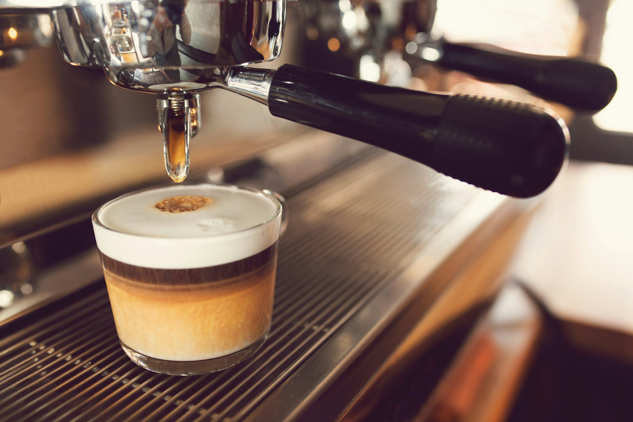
At what distance from the camera does the white milk foam layer near 187,229 appear (millimetres)?
Answer:
313 millimeters
Is distance camera to the spot at pixel 74,25 smaller than 430 millimeters?
Answer:
yes
Give the depth of the creamy beige milk layer near 192,315 relative to the camera. (in millimetres)
Answer:
315 millimeters
Please identify which of the glass cup near 191,272 and the spot at pixel 73,201 is nearest the camera.
Answer:
the glass cup near 191,272
Checking: how far is the brown coffee layer near 190,272 from my camera right now (millimetres)?
Answer:
306 millimeters
How far does the camera sit from the ribbed handle grip near 430,128 (millimetres)?
Answer:
296 millimeters
Depth estimate for the spot at pixel 348,348, please. (in millimetres)
Answer:
351 millimeters
